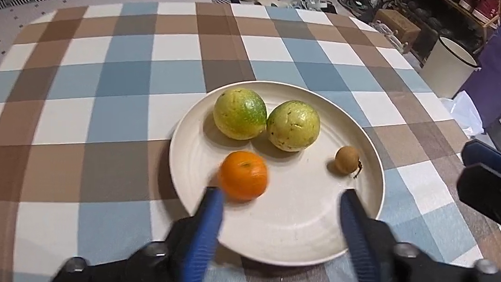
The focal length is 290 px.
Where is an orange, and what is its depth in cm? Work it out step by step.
Position in the image: (243, 174)
Opposite edges: (217, 175), (267, 175)
Span in the image = 267 - 217 = 50 px
True span ≈ 4.1 cm
Depth = focal length × true span / span in the image = 290 × 4.1 / 50 = 23.8 cm
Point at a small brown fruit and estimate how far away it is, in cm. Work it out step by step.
Position in the image: (347, 157)
Opposite edges: (344, 146), (350, 173)
Span in the image = √((350 - 344)² + (173 - 146)²) = 28 px
True span ≈ 2.9 cm
Depth = focal length × true span / span in the image = 290 × 2.9 / 28 = 30.0 cm
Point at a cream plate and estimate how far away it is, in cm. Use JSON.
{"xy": [290, 226], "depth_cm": 23.7}
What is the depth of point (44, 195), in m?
0.189
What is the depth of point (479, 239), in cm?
27.1
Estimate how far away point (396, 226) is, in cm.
26.4
